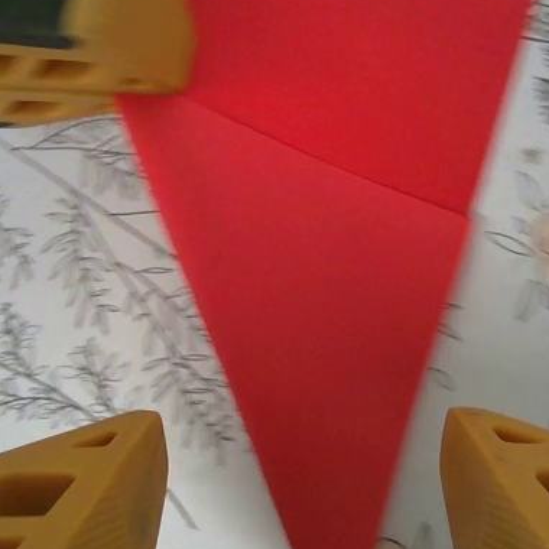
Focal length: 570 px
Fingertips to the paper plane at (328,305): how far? Something like 4.7 centimeters.
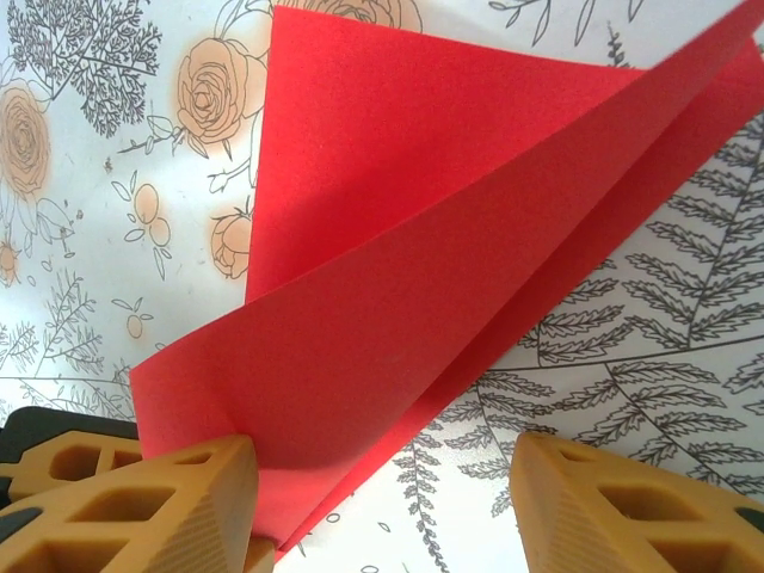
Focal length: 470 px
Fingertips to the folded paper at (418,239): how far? Something like 4.7 centimeters.
